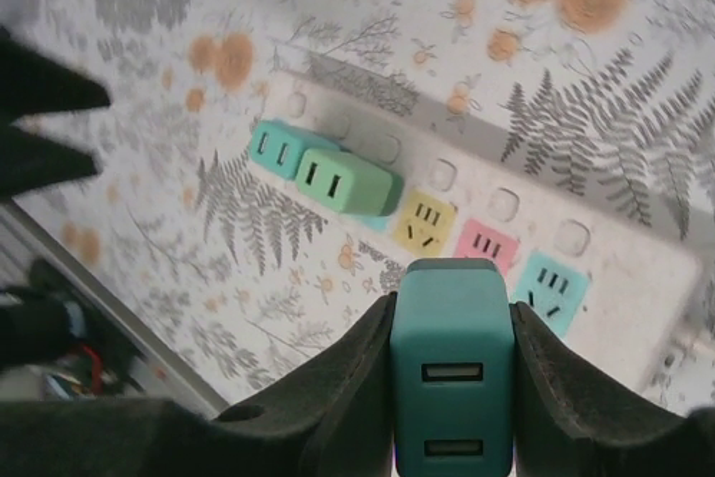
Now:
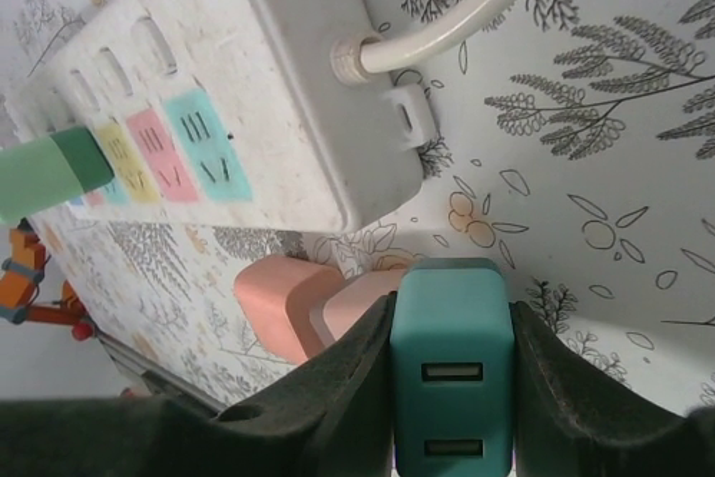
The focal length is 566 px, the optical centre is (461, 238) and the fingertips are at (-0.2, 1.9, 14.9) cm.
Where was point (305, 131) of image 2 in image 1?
[653, 353]
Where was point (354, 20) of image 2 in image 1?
[696, 321]
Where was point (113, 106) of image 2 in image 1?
[468, 206]
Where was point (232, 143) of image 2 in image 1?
[580, 311]
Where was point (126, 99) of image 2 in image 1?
[496, 220]
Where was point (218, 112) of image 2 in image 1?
[588, 295]
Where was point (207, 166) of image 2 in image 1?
[534, 297]
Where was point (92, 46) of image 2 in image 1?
[499, 181]
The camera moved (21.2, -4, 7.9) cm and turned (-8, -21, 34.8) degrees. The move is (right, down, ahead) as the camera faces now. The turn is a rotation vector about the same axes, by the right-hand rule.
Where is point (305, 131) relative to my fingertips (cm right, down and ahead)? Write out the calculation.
Match in image 1: (653, 353)
Lens distortion: small
Corrected for the turn = (653, 353) rotated by (8, 21, -34.8) degrees = (933, 62)
Parallax in x = 933 - 305 = 628 px
Pixels from centre = 933 - 461 = 472 px
Depth = (focal length * move right - pixels from centre * move ahead) / parallax = (566 * 21.2 - 472 * 7.9) / 628 = (11999.2 - 3728.8) / 628 = 8270.4 / 628 = 13.2 cm
Right of the camera = (x - centre x) * depth / focal length = (305 - 461) * 13.2 / 566 = -3.6 cm
Down from the camera = (y - centre y) * depth / focal length = (131 - 238) * 13.2 / 566 = -2.5 cm
From the fingertips = (right, down, depth) - fingertips = (-3.6, -2.5, 13.2) - (-0.2, 1.9, 14.9) = (-3.4, -4.4, -1.7) cm
Between the fingers? no
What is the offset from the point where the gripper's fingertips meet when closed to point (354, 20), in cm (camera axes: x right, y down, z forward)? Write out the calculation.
Match in image 1: (696, 321)
Lens distortion: small
Corrected for the turn = (696, 321) rotated by (8, 21, -34.8) degrees = (970, -8)
Parallax in x = 970 - 354 = 616 px
Pixels from centre = 970 - 461 = 509 px
Depth = (focal length * move right - pixels from centre * move ahead) / parallax = (566 * 21.2 - 509 * 7.9) / 616 = (11999.2 - 4021.1) / 616 = 7978.1 / 616 = 13.0 cm
Right of the camera = (x - centre x) * depth / focal length = (354 - 461) * 13.0 / 566 = -2.5 cm
Down from the camera = (y - centre y) * depth / focal length = (20 - 238) * 13.0 / 566 = -5.0 cm
From the fingertips = (right, down, depth) - fingertips = (-2.5, -5.0, 13.0) - (-0.2, 1.9, 14.9) = (-2.3, -6.9, -1.9) cm
Between the fingers? no
